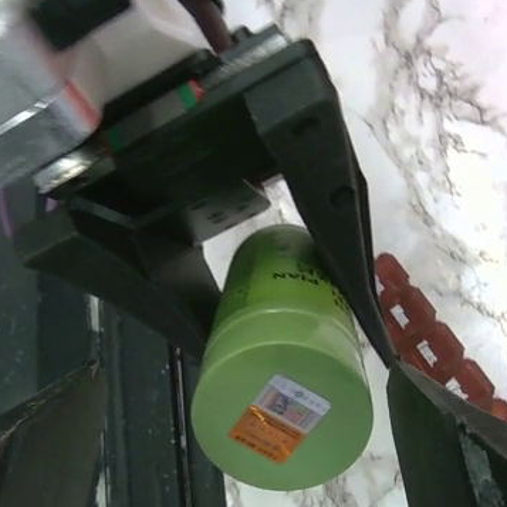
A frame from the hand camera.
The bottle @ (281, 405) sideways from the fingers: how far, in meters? Roughly 0.010 m to the right for the bottle @ (281, 405).
